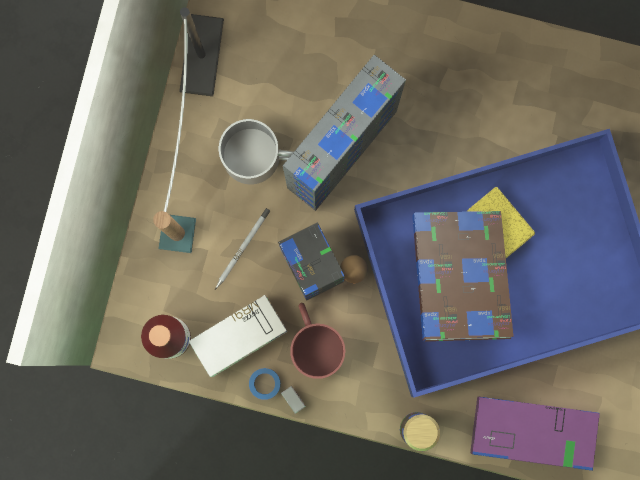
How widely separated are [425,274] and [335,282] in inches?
5.41

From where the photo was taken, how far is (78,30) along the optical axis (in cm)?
351.6

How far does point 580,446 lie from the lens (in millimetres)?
2555

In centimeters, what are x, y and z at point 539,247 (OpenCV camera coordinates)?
(33.8, 1.2, 261.4)

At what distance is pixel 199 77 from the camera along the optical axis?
8.603 ft

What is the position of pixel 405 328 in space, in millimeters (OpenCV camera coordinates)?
(131, 136, 2605)

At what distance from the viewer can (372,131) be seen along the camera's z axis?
2.475m

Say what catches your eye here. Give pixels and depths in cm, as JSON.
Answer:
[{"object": "pen", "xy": [243, 247], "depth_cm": 260.9}, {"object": "can", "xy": [419, 431], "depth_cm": 246.4}]

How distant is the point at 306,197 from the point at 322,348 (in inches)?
9.74

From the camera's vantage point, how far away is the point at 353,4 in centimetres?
264.5

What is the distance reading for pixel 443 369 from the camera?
260.1cm

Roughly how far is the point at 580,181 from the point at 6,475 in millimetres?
1444

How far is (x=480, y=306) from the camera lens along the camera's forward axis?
251.3 centimetres

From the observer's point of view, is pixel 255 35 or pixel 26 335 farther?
pixel 255 35

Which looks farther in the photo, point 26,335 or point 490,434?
point 490,434

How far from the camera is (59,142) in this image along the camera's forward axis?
3.499m

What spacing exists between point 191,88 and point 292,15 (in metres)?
0.195
